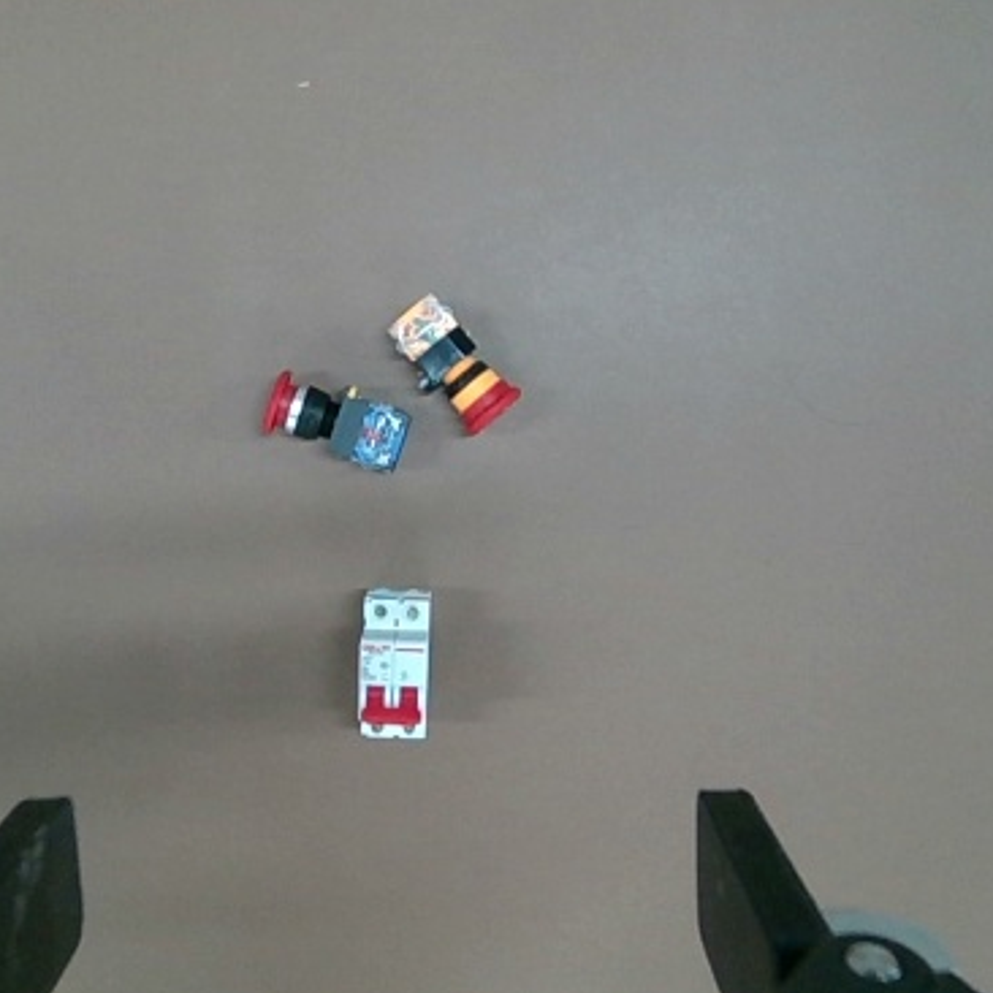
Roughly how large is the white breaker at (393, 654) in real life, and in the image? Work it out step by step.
Physical size ≈ 7.8 cm
Opposite edges: (393, 590), (393, 739)
Size in the image = 739 - 590 = 149 px
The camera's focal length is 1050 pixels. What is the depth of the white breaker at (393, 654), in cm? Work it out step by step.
Distance from the camera = focal length · physical size / size in the image = 1050 · 7.8 / 149 = 55.0 cm
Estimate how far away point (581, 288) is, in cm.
60.1
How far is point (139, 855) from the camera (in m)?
0.620
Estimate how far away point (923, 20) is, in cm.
59.2
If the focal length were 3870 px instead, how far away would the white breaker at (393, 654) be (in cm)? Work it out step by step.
Distance from the camera = focal length · physical size / size in the image = 3870 · 7.8 / 149 = 202.6 cm
